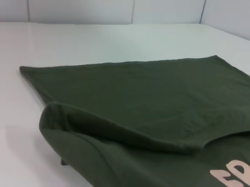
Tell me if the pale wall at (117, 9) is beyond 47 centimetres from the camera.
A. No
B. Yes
B
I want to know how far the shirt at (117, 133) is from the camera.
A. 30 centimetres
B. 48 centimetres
A
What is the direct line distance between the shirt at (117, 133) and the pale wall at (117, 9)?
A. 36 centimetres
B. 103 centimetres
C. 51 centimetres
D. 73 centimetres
D
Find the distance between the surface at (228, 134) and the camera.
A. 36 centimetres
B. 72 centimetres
A
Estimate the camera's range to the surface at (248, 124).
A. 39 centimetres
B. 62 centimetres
A
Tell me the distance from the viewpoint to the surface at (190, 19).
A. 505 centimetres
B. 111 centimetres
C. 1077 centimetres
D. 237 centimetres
B
